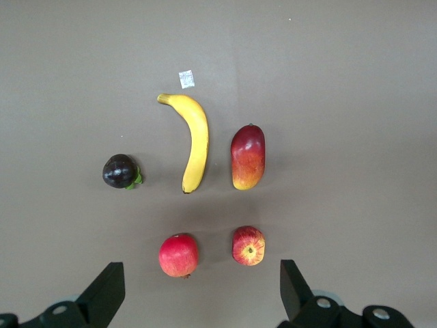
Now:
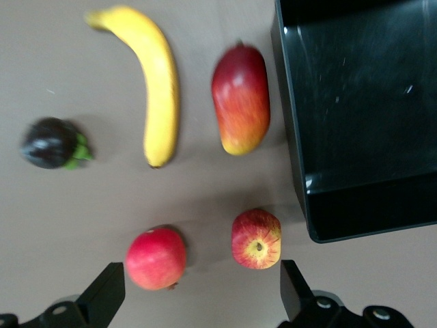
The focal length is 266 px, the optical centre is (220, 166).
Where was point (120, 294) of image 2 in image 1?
on the gripper
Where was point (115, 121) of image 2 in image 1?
[163, 160]
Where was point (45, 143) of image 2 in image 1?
[120, 171]
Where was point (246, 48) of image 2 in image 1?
[255, 128]
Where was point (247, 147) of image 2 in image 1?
[249, 186]
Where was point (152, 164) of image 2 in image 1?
[185, 190]
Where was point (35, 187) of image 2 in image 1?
[96, 199]
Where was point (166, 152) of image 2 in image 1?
[196, 183]
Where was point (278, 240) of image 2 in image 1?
[263, 247]
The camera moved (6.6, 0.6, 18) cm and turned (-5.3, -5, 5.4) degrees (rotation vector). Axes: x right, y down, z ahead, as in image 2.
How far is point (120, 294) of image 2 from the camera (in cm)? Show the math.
Same point in image 1: it moves with the camera, so can't triangulate
Depth by eye ≈ 14.5 cm
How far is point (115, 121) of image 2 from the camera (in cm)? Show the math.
Same point in image 1: (163, 160)
Lens distortion: small
Corrected for the turn = (163, 160) rotated by (5.3, 5, -5.4) degrees = (185, 140)
Shift in x = 185 − 115 = 70 px
Pixels from centre = 185 − 220 = -35 px
Depth = (focal length × move right − pixels from centre × move ahead) ÷ shift = (266 × 6.6 − (-35) × 18) ÷ 70 = (1755.6 − (-630)) ÷ 70 = 2385.6 ÷ 70 = 34.1 cm
